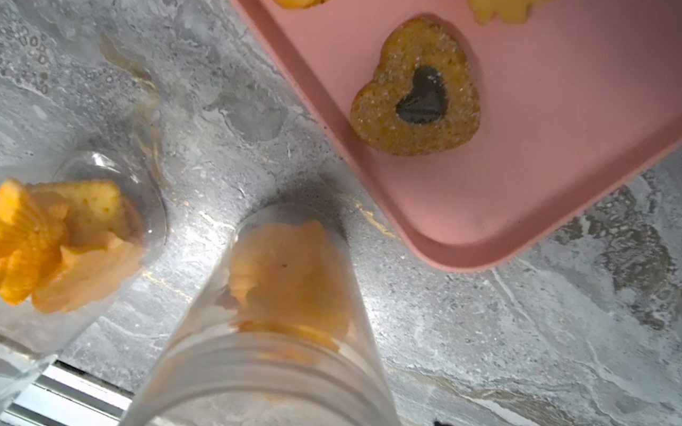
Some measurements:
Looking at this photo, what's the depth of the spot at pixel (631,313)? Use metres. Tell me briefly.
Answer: The spot at pixel (631,313) sits 0.203 m from the camera.
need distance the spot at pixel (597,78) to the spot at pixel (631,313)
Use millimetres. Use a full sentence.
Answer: The spot at pixel (631,313) lies at a distance from the spot at pixel (597,78) of about 113 mm.
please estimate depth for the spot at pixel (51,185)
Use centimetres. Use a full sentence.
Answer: The estimated depth of the spot at pixel (51,185) from the camera is 13.7 cm.
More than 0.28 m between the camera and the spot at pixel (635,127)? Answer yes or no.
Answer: No
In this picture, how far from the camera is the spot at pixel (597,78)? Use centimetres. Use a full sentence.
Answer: In this image, the depth of the spot at pixel (597,78) is roughly 17.2 cm.
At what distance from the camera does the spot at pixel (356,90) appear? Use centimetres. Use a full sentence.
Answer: The distance from the camera to the spot at pixel (356,90) is 16.3 cm.
